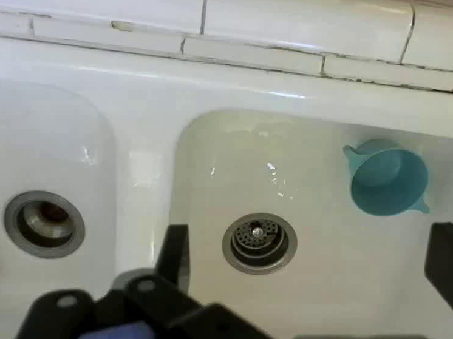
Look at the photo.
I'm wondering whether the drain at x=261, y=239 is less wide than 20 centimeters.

yes

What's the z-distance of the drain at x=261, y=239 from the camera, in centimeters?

Roughly 66.8 centimeters.

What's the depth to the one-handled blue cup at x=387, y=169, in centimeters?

The depth is 60.5 centimeters.

